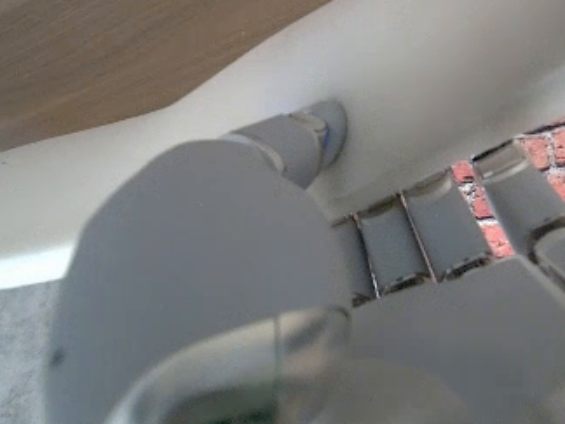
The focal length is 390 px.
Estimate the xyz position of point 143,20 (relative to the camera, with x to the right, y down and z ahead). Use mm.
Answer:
(-101, -133, 306)

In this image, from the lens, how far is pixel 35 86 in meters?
0.403

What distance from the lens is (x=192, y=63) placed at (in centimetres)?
37.0

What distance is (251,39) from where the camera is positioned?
33.2 cm

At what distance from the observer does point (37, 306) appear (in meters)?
0.986

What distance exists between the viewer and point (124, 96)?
43.0 cm

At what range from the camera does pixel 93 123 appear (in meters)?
0.495

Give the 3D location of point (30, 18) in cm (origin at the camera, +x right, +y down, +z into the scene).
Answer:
(-17.4, -12.7, 30.3)

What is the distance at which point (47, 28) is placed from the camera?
315mm

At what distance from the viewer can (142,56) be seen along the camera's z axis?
356 mm

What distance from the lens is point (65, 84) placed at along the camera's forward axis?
0.402 meters
